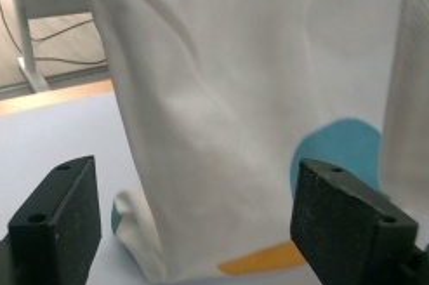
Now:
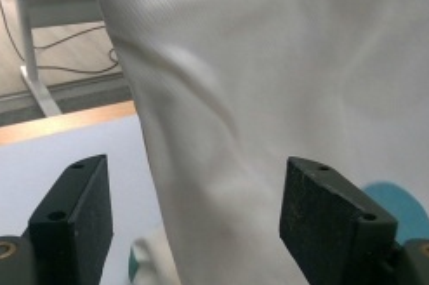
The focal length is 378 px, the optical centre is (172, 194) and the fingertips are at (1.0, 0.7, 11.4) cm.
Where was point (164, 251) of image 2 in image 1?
[143, 199]
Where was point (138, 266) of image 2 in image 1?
[120, 218]
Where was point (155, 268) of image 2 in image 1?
[136, 219]
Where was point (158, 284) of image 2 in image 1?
[140, 234]
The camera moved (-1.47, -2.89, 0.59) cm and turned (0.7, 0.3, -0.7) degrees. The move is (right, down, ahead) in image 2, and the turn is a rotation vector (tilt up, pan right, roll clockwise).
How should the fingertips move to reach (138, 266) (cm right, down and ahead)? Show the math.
In image 1: (120, 218)
Lens distortion: small
With the camera's turn undone = (120, 218) rotated by (-0.7, -0.3, 0.7) degrees = (118, 222)
Disparity in y = 222 - 266 = -44 px
Pixels from centre = 222 - 194 = 28 px
Depth = (focal length * move down - pixels from centre * move ahead) / disparity = (378 * (-2.89) - 28 * 0.59) / (-44) = (-1092.42 - 16.52) / (-44) = -1108.94 / (-44) = 25.2 cm
Right of the camera = (x - centre x) * depth / focal length = (138 - 172) * 25.2 / 378 = -2.3 cm
Down from the camera = (y - centre y) * depth / focal length = (266 - 194) * 25.2 / 378 = 4.8 cm
Offset = (right, down, depth) - fingertips = (-2.3, 4.8, 25.2) - (1.0, 0.7, 11.4) = (-3.3, 4.1, 13.8) cm
Would closing now pinch that exact spot? no
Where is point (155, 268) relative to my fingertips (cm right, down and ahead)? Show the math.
In image 1: (136, 219)
Lens distortion: small
With the camera's turn undone = (136, 219) rotated by (-0.7, -0.3, 0.7) degrees = (134, 223)
Disparity in y = 223 - 268 = -45 px
Pixels from centre = 223 - 194 = 29 px
Depth = (focal length * move down - pixels from centre * move ahead) / disparity = (378 * (-2.89) - 29 * 0.59) / (-45) = (-1092.42 - 17.11) / (-45) = -1109.53 / (-45) = 24.7 cm
Right of the camera = (x - centre x) * depth / focal length = (155 - 172) * 24.7 / 378 = -1.1 cm
Down from the camera = (y - centre y) * depth / focal length = (268 - 194) * 24.7 / 378 = 4.8 cm
Offset = (right, down, depth) - fingertips = (-1.1, 4.8, 24.7) - (1.0, 0.7, 11.4) = (-2.1, 4.1, 13.3) cm
Would closing now pinch that exact spot? no
